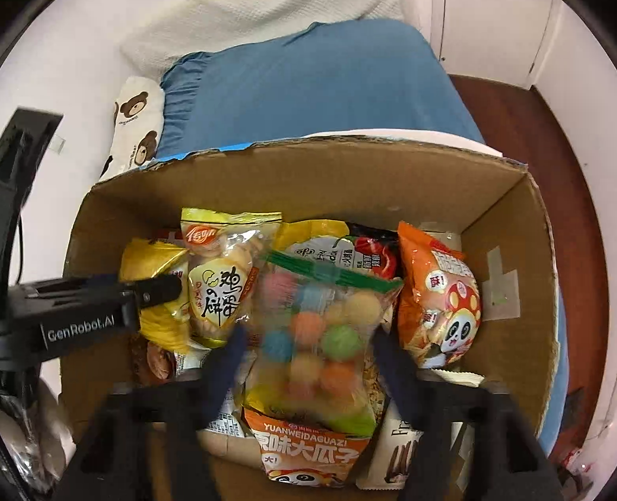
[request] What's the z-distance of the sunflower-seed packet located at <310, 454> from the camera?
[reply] I'd say 11.7 cm.
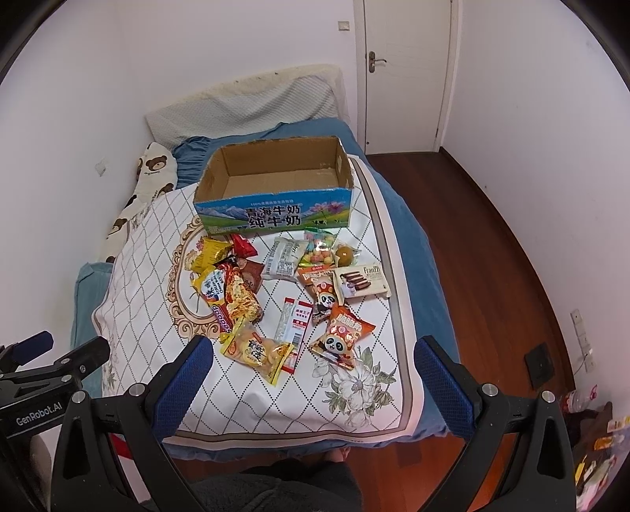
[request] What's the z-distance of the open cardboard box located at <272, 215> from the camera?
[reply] I'd say 51.2 cm.
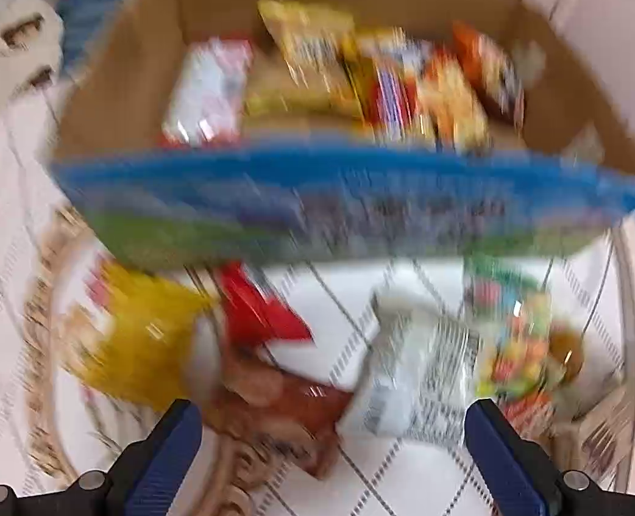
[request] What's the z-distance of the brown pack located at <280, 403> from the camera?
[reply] I'd say 22.0 cm.
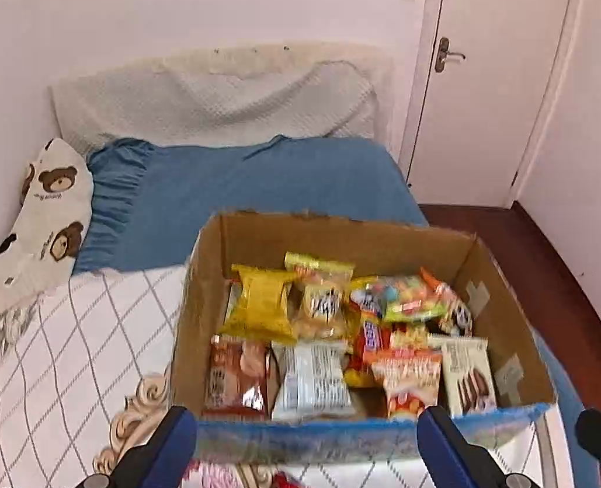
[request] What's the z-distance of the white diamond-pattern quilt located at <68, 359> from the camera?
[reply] I'd say 37.0 cm.
